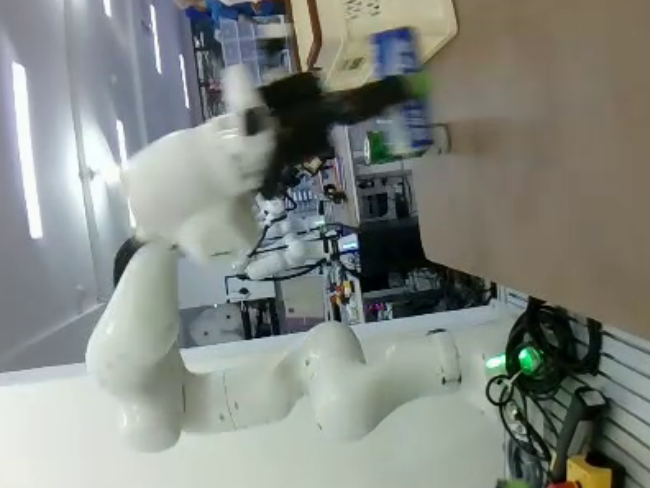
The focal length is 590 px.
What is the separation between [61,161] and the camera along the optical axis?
13.488 feet

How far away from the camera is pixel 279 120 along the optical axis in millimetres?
597

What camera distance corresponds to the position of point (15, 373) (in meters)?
2.254

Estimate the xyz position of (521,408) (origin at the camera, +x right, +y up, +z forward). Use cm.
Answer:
(34.1, -27.4, 95.2)

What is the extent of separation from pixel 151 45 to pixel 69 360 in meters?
4.618

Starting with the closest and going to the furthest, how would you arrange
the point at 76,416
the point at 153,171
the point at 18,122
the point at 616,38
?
the point at 616,38
the point at 153,171
the point at 76,416
the point at 18,122

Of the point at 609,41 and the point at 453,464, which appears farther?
the point at 453,464

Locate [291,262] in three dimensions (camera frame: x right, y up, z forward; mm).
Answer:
(-227, -120, 3996)

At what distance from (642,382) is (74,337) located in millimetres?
4015

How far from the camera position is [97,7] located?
5106 millimetres

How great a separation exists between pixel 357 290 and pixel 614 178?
2.903 metres

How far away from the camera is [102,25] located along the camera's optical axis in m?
5.272

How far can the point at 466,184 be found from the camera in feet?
2.942

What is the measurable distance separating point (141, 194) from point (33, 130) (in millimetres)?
3546

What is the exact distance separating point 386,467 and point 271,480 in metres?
0.437

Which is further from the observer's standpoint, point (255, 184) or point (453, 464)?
point (453, 464)

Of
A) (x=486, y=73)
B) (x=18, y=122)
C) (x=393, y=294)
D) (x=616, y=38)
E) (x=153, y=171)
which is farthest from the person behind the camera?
(x=393, y=294)

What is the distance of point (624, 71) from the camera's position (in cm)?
44.0

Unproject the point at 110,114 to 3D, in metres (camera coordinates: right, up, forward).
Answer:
(-2.059, 1.303, 5.433)

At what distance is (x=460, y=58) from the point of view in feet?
2.717

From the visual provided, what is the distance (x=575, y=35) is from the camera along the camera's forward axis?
507 millimetres

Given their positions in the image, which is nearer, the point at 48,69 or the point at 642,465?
the point at 642,465

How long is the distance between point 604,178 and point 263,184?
0.343 m
